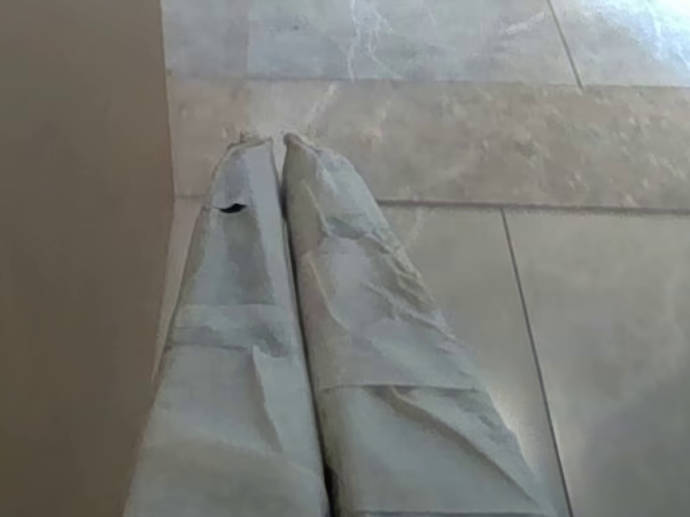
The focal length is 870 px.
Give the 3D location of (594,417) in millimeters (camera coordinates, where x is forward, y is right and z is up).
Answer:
(932, 240, -156)

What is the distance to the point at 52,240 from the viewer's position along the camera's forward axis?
0.452 m

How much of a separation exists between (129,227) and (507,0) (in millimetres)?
923

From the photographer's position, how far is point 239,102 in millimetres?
1219

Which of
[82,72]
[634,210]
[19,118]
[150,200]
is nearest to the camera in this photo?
[19,118]

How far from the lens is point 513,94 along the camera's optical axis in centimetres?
128.2

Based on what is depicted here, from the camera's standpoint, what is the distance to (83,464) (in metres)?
0.558

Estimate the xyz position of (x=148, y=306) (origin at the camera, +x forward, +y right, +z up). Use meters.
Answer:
(0.875, -0.200, -0.049)

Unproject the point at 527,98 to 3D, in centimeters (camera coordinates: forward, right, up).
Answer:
(127.9, 24.9, 22.5)

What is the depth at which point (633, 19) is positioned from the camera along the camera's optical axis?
1.434 m

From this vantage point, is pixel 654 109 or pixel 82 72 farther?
pixel 654 109

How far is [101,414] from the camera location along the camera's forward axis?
0.623 m

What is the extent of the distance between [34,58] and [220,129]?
0.784 meters

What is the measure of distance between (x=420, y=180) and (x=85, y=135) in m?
0.657

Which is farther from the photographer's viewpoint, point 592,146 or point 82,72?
point 592,146

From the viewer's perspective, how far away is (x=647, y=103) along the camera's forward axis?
50.79 inches

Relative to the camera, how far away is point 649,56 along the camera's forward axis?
1.368 m

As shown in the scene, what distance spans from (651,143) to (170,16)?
720mm

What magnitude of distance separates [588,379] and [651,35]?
67.7 cm

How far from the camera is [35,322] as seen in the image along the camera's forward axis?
42.5 centimetres

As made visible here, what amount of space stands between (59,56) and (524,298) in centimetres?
69.0

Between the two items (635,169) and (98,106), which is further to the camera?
(635,169)

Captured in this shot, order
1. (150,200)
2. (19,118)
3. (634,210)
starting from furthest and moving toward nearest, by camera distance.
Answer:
(634,210)
(150,200)
(19,118)
